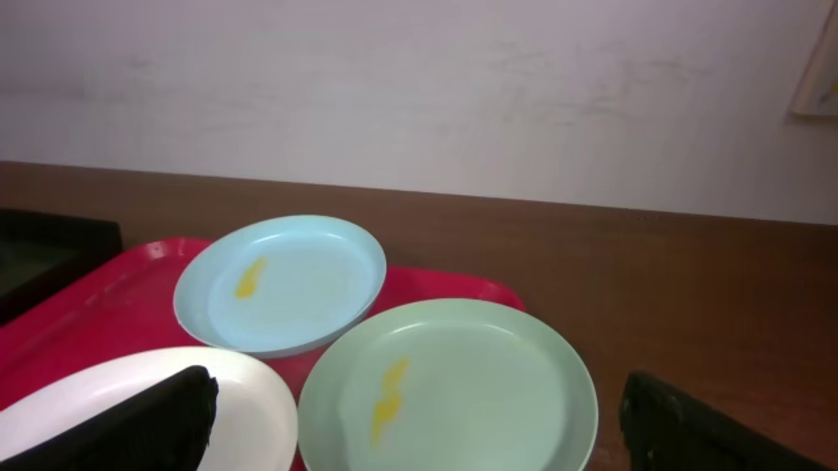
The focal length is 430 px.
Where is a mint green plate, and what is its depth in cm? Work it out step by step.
Location: (449, 387)
Opposite edges: (305, 385), (592, 385)
Apparent size = 592 - 305 = 287 px
Actual size: about 18.5 cm
Distance from the camera = focal length * actual size / apparent size = 430 * 18.5 / 287 = 27.7 cm
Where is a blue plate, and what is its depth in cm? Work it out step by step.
Location: (278, 288)
Opposite edges: (178, 321), (383, 253)
Apparent size = sqrt((383 - 178)^2 + (321 - 253)^2) = 216 px
Actual size: about 18.4 cm
Distance from the camera = focal length * actual size / apparent size = 430 * 18.4 / 216 = 36.6 cm
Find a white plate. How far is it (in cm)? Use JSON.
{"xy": [254, 427], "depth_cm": 27.4}
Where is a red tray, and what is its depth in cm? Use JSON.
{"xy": [106, 319], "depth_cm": 37.4}
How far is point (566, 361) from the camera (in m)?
0.288
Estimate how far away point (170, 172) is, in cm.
70.6
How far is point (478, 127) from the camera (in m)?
0.586
